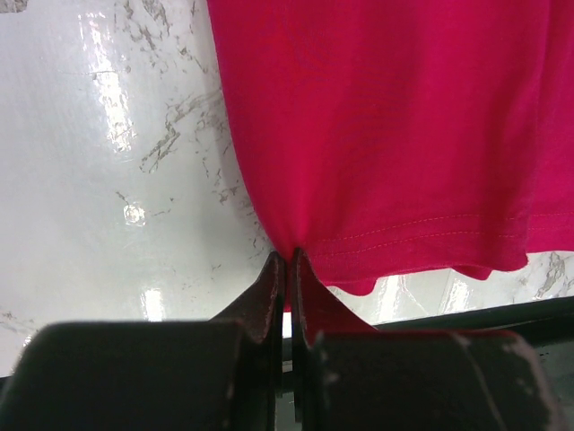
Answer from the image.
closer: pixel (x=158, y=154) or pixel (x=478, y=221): Pixel (x=158, y=154).
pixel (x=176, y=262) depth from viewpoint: 142 millimetres.
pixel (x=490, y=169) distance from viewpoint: 147 millimetres.
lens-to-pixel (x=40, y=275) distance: 131 millimetres.
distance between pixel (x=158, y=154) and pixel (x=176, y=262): 45 millimetres.
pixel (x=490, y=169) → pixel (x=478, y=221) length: 24 millimetres.
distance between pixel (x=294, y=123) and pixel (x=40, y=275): 110 millimetres.
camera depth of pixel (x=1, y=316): 135 millimetres.
